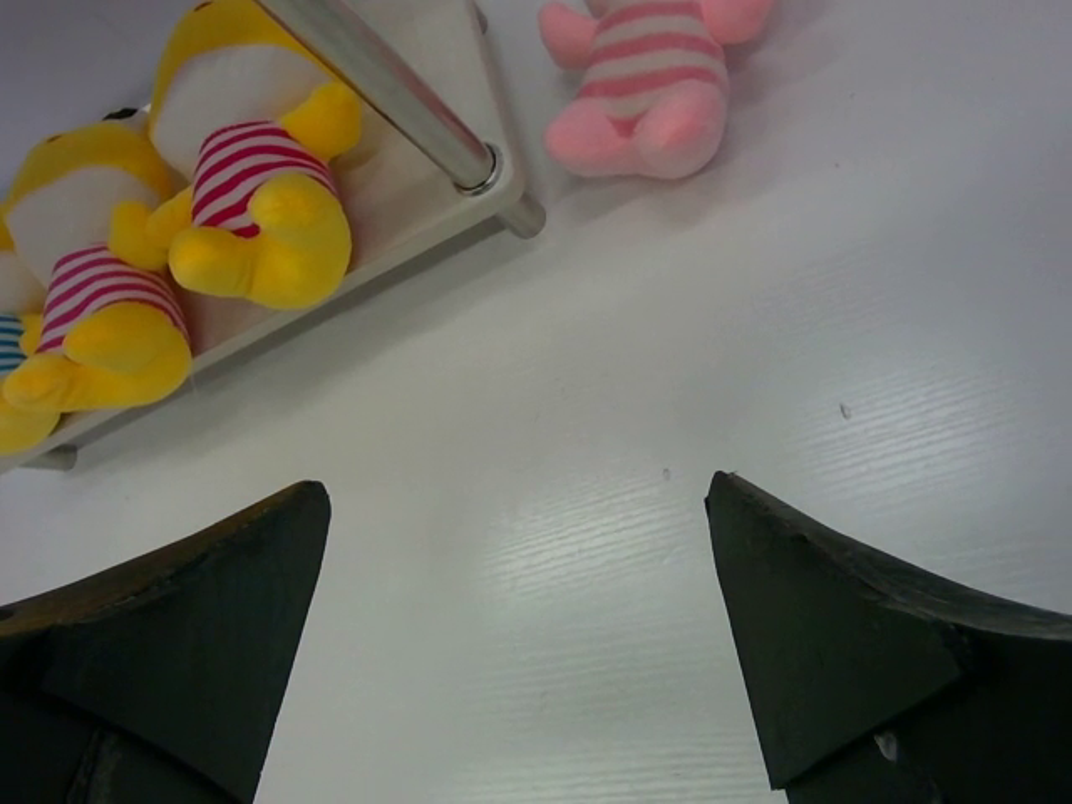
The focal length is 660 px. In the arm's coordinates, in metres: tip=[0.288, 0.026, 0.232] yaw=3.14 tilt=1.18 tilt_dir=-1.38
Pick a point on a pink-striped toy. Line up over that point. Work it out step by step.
Pink-striped toy: pixel (645, 116)
Going straight down, the gripper lands at: (708, 540)
Error right in the picture: about 0.001 m
Error up in the picture: about 0.194 m
Picture right, in the arm's axes = (cos(yaw), sin(yaw)) = (cos(3.14), sin(3.14)) = (-1.000, 0.002)
Picture up, in the arm's axes = (-sin(yaw), cos(yaw)) = (-0.002, -1.000)
Move = error right * picture right + error up * picture up = 0.001 * (-1.000, 0.002) + 0.194 * (-0.002, -1.000) = (-0.001, -0.194) m
Target = tip + move = (0.288, 0.026) + (-0.001, -0.194) = (0.287, -0.168) m
Distance to move = sqrt((-0.001)^2 + (-0.194)^2) = 0.194 m
Lined up before the move (within 0.02 m)? 0.194 >= 0.02, so no
